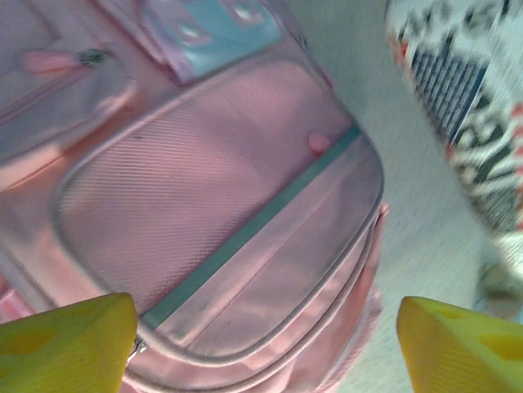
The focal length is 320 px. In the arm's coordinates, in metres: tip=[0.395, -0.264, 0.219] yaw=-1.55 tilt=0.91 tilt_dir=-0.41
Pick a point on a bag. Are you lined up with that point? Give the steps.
Bag: pixel (213, 188)
Going straight down, the gripper lands at: (188, 309)
Error right in the picture ≈ 0.010 m
Error up in the picture ≈ 0.070 m
Picture right, in the arm's axes = (cos(yaw), sin(yaw)) = (cos(-1.55), sin(-1.55)) = (0.021, -1.000)
Picture up, in the arm's axes = (-sin(yaw), cos(yaw)) = (1.000, 0.021)
Move = error right × picture right + error up × picture up = 0.010 × (0.021, -1.000) + 0.070 × (1.000, 0.021) = (0.070, -0.009) m
Goal = tip + move = (0.395, -0.264) + (0.070, -0.009) = (0.465, -0.273) m
Distance to move = √(0.070² + (-0.009)²) = 0.071 m
Lined up (within 0.02 m)? 0.071 ≥ 0.02, so no
